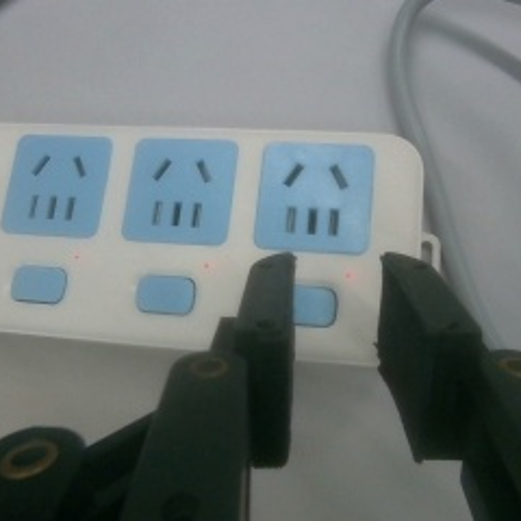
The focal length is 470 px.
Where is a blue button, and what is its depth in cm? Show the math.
Location: (40, 281)
Endpoints: (39, 265), (39, 302)
Apparent span = 302 − 265 = 37 px
True span ≈ 1.2 cm
Distance = focal length × true span / apparent span = 470 × 1.2 / 37 = 15.2 cm
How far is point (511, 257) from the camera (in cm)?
16.1
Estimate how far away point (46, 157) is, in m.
0.15
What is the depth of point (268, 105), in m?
0.18
